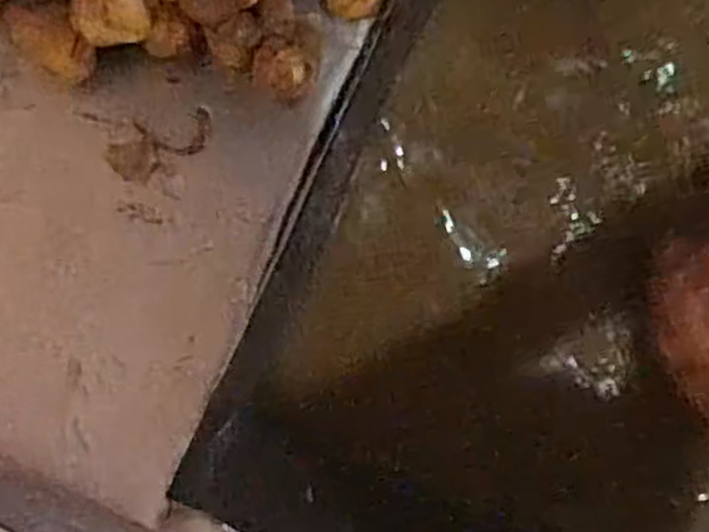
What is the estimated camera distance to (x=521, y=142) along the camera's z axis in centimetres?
49.2

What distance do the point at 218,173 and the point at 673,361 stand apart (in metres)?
0.286

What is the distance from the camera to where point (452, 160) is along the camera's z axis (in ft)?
1.612

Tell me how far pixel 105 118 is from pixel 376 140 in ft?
0.692

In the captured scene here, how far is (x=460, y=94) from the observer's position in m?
0.487

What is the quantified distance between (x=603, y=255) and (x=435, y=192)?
104mm

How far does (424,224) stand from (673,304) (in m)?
0.146

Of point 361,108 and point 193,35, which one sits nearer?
point 193,35

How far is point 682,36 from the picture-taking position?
480mm

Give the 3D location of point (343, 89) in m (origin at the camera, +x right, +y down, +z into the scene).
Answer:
(-0.004, -0.063, 0.302)

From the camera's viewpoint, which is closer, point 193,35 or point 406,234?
point 193,35

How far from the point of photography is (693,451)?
474 millimetres

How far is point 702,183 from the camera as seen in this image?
482 mm

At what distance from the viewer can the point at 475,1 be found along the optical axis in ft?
1.585

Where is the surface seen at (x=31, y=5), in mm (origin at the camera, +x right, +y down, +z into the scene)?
(-104, -84, 274)

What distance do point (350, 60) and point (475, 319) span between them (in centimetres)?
23.1

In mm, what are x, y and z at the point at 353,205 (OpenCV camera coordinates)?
(0, -34, 478)

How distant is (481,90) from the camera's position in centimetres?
48.8

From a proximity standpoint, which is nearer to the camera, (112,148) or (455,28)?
(112,148)

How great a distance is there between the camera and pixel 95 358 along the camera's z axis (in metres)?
0.296

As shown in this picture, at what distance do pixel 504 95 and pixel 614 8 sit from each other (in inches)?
2.95
